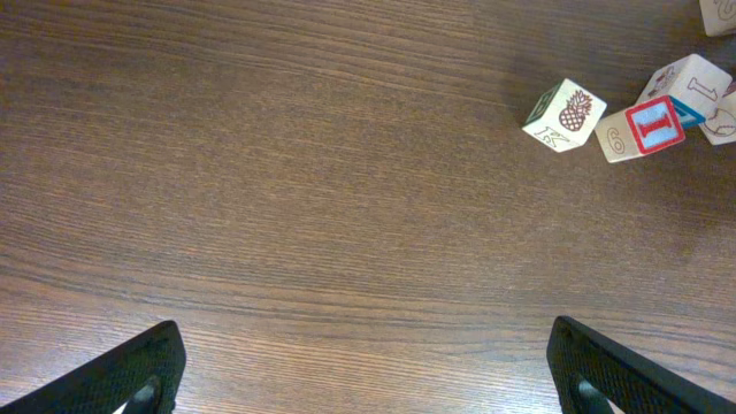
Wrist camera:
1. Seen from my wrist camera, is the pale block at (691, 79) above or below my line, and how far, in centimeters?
Up: 4.3 centimeters
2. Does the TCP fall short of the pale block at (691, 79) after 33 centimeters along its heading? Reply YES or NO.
NO
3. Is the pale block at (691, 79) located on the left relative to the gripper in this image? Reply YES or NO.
NO
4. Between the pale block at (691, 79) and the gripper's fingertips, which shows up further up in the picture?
The pale block at (691, 79)
